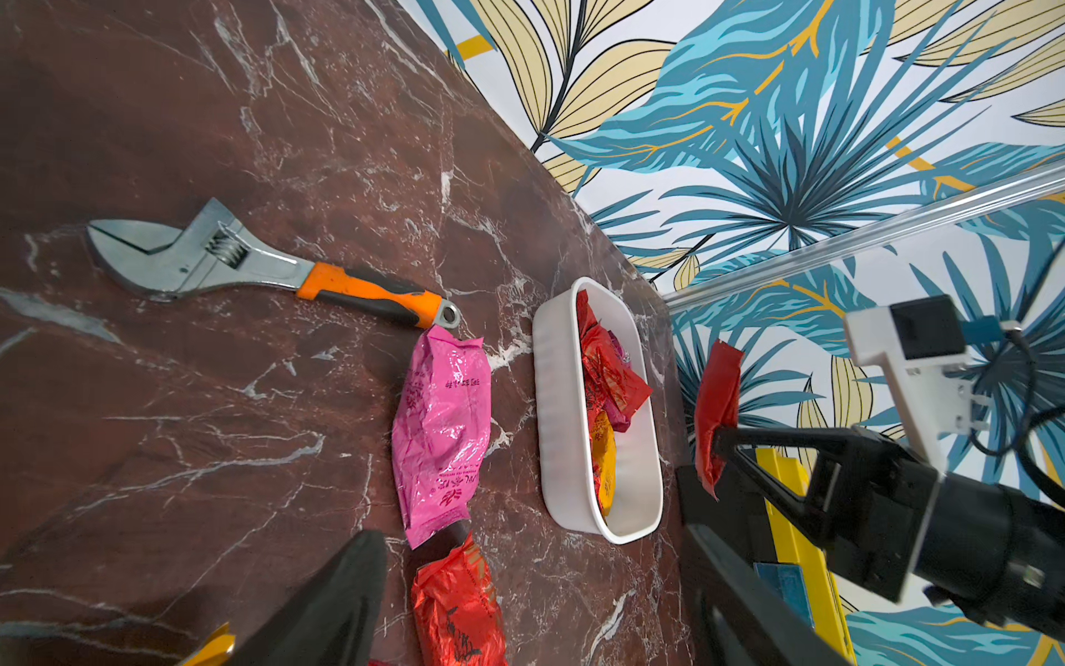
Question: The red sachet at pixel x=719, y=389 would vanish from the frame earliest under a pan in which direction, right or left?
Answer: left

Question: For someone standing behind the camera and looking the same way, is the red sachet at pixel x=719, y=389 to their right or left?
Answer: right

